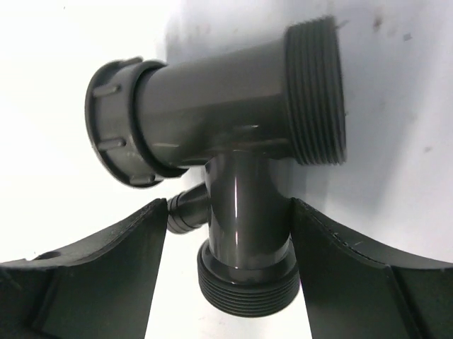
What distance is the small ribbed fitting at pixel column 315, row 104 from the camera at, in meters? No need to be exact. The estimated depth of the small ribbed fitting at pixel column 315, row 104 from the camera is 0.09 m.
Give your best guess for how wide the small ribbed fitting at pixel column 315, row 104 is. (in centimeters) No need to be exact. The real width of the small ribbed fitting at pixel column 315, row 104 is roughly 2 cm.
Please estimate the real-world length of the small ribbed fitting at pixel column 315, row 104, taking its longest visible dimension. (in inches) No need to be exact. End to end, the small ribbed fitting at pixel column 315, row 104 spans about 2 in.
